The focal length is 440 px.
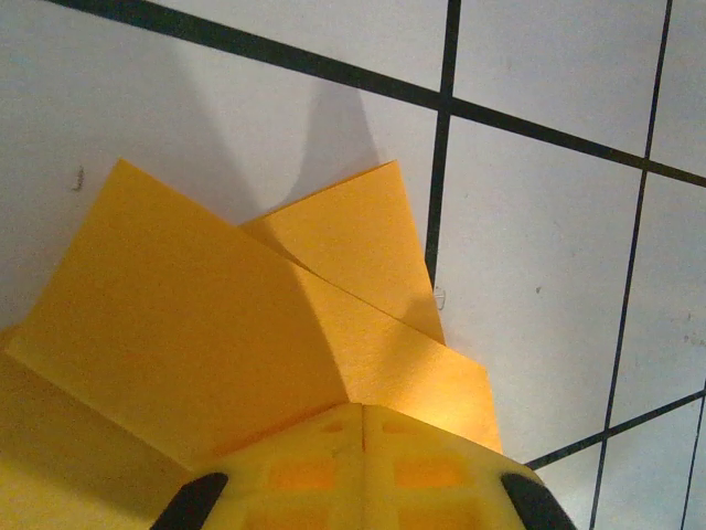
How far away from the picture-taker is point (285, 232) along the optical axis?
79 millimetres

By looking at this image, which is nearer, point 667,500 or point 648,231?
point 648,231

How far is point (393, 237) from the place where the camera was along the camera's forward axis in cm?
9.2

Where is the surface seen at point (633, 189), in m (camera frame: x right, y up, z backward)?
(0.098, 0.027, -0.150)

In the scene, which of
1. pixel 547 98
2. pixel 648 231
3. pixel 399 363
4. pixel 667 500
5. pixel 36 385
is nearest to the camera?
pixel 36 385

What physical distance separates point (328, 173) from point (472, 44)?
0.160ft

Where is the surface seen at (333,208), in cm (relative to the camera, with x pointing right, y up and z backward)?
(-0.3, 1.1, -8.4)

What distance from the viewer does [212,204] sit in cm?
7.2

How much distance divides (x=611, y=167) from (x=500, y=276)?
0.06 m

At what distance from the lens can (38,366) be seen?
60 millimetres

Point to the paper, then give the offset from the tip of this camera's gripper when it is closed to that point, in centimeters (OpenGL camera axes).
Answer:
[221,331], offset (-2.3, 2.4, 2.1)

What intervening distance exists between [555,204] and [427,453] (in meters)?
0.09

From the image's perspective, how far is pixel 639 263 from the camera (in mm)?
160

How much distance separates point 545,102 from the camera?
0.12 metres

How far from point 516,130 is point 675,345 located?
0.14m

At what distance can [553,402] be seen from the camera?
13.9 centimetres

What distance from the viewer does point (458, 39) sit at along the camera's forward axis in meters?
0.10

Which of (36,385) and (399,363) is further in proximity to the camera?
(399,363)
